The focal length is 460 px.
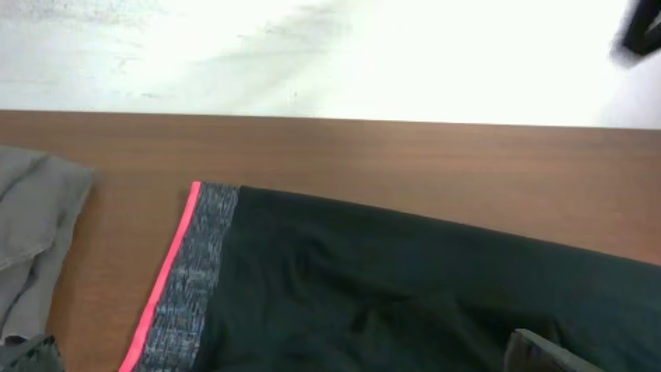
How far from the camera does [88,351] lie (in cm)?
26.8

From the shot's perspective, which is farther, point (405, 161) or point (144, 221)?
point (405, 161)

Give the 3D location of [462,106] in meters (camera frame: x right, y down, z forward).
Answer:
(0.193, -0.116, 0.695)

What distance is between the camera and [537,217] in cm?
50.0

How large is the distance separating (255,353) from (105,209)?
207 millimetres

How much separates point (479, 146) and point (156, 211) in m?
0.44

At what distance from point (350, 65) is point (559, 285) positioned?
0.37 meters

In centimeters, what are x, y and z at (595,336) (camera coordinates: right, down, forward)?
(19.9, 11.4, 35.7)

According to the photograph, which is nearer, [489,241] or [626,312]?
[626,312]

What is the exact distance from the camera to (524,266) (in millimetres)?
419

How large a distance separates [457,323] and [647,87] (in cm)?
62.4

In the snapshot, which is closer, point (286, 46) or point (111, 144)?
point (111, 144)

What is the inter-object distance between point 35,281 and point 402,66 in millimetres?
514

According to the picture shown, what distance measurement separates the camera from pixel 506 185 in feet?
1.82

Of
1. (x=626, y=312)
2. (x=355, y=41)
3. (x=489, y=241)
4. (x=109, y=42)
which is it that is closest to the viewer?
(x=626, y=312)

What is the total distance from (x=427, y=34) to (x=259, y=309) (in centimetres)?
45.5

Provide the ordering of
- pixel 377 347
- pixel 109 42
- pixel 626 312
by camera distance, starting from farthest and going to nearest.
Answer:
1. pixel 109 42
2. pixel 626 312
3. pixel 377 347

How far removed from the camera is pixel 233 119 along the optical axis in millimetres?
600

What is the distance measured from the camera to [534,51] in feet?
2.22

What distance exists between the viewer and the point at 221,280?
342mm

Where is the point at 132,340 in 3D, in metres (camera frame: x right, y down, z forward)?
(-0.129, 0.101, 0.281)

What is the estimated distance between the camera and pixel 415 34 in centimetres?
62.0

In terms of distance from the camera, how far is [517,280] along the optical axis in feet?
1.32
